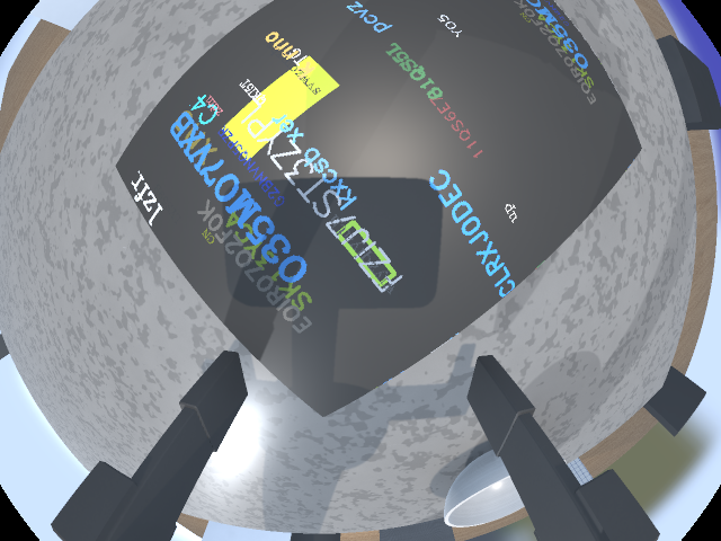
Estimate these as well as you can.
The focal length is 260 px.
Input: Checking: how far is the bowl near <487, 500> from the point at <559, 207>?
Output: 24.0 centimetres
Input: I want to know how far the bowl near <487, 500> is from the camera.
Output: 14.7 centimetres
Input: Identify whichever of the point at <256, 539> and the point at <273, 89> lies farther from the camera.
Output: The point at <256, 539>
Input: How much further from the lens than the point at <263, 221> is the point at <614, 331>?
Output: 4.7 centimetres
Input: Looking at this photo, what's the depth of the book near <375, 175>?
Output: 7.7 centimetres
Input: How far is the point at <114, 129> from where the picture was taken?
Output: 9.0 centimetres
Input: What's the 3D distance the book near <375, 175> to the point at <273, 89>?
Output: 4.6 centimetres
